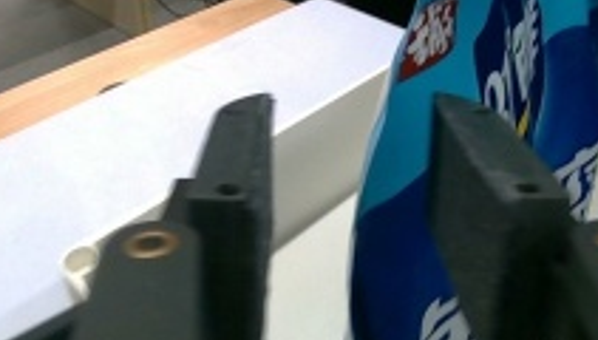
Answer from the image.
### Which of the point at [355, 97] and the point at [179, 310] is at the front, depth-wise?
the point at [179, 310]

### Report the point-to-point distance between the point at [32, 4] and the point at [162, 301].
about 2.176 m

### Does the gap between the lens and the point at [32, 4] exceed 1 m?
yes

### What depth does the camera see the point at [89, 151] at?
about 0.463 m

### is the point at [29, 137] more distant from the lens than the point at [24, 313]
yes

